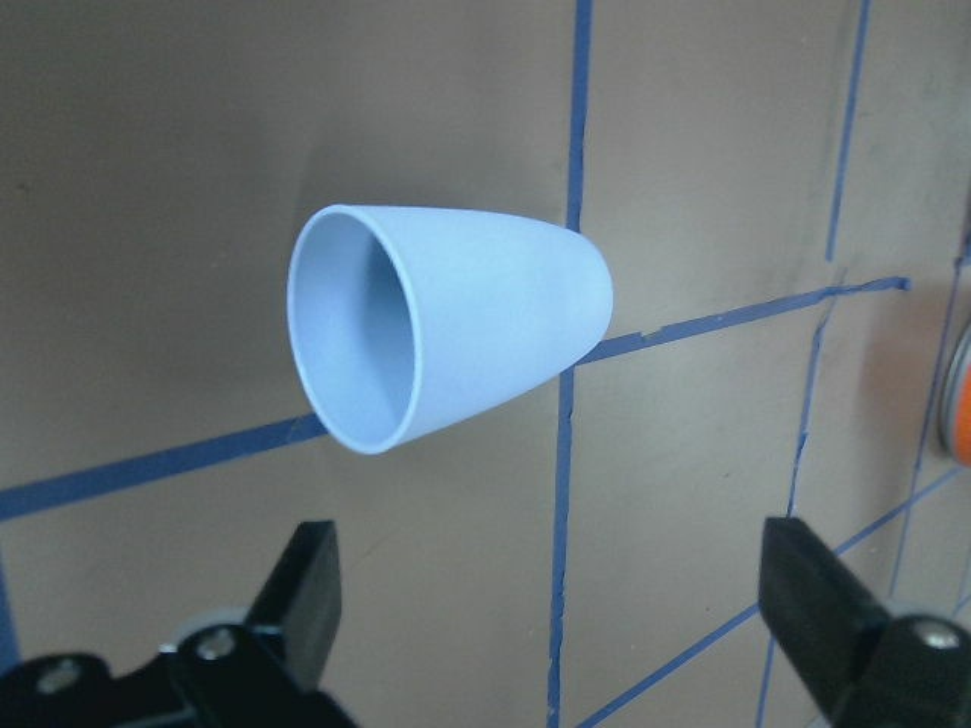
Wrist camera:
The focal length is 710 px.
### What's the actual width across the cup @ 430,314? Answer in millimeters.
roughly 72 millimeters

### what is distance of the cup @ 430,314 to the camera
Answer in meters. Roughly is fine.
I'd say 0.21 meters.

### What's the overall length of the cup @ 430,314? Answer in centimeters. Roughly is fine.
It measures roughly 12 centimeters.

